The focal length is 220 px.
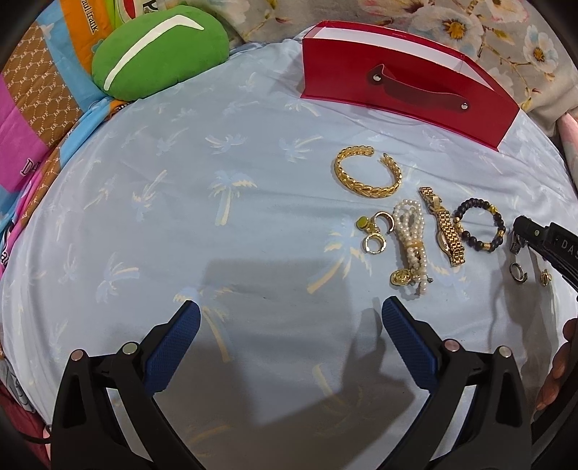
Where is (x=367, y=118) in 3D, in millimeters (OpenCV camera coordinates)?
(95, -141, 232)

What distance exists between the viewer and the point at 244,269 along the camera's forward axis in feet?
0.447

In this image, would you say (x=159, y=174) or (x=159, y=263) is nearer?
(x=159, y=263)

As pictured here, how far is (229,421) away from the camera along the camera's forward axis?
3.43 inches

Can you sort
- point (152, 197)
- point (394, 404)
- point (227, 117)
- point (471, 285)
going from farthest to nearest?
point (227, 117), point (152, 197), point (471, 285), point (394, 404)

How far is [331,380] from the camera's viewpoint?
0.099 metres

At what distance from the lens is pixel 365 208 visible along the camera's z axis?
0.157m

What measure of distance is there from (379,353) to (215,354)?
93 mm

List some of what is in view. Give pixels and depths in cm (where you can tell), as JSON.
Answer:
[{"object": "green cushion", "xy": [159, 54]}, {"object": "black bead bracelet", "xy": [481, 228]}, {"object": "gold cuff bracelet", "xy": [369, 176]}, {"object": "light blue palm-print sheet", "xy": [253, 224], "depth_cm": 15.3}, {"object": "gold watch", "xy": [444, 231], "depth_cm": 13.8}, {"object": "pearl bracelet", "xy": [410, 242]}]

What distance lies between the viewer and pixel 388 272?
0.131 metres

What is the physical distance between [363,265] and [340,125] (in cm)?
16.5

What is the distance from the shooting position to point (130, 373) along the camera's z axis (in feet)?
0.159

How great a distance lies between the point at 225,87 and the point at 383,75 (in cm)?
25.5

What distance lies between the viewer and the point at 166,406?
0.290 feet

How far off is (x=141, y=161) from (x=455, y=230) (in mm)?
327

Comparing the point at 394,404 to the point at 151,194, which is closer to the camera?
the point at 394,404

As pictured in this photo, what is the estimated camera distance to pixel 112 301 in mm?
123

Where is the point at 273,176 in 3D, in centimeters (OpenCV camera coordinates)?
(-1.3, -4.8, 17.8)
